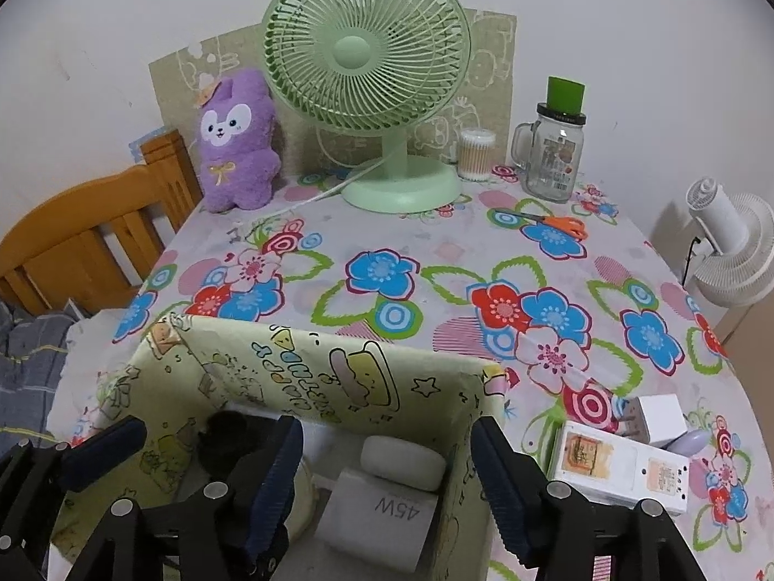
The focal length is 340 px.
distant one of the white pebble-shaped case at 402,462, the black round holder at 224,434 = the black round holder
longest extent of the white pebble-shaped case at 402,462 = 4.6 centimetres
range the white pebble-shaped case at 402,462 to the purple plush at 238,143 = 45.3 centimetres
line length the cotton-swab tub at 476,154 to the green desk fan at 389,99 = 21.1 centimetres
front-most of the green desk fan at 389,99, the cotton-swab tub at 476,154 = the green desk fan
